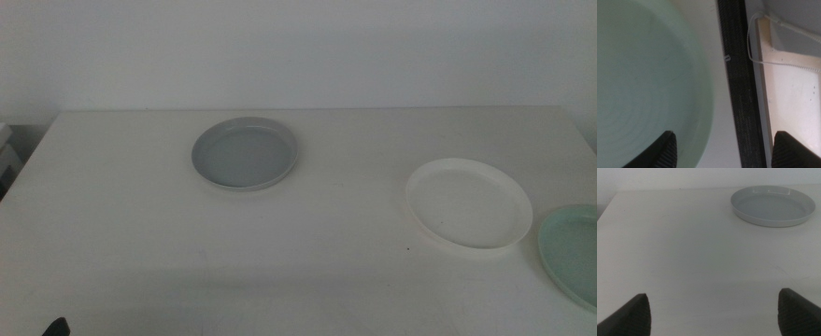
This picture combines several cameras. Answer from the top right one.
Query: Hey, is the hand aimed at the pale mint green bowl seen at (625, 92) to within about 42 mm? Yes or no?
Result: No.
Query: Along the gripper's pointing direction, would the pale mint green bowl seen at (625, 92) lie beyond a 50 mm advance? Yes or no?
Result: Yes.
